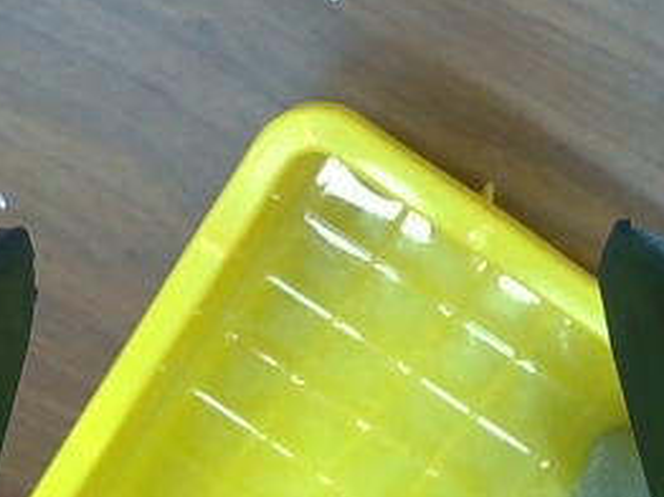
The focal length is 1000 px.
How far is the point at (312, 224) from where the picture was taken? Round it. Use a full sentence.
The depth of the point at (312, 224) is 33 cm.
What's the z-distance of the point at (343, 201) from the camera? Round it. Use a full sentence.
The distance from the camera to the point at (343, 201) is 33 cm.
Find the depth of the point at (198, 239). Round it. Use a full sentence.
From where the picture was taken, the point at (198, 239) is about 28 cm away.
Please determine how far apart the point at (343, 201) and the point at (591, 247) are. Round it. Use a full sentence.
A straight line from the point at (343, 201) to the point at (591, 247) would be 8 cm long.
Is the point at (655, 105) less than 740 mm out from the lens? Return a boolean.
True
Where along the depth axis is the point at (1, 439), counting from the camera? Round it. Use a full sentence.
Measured from the camera, the point at (1, 439) is 14 cm away.
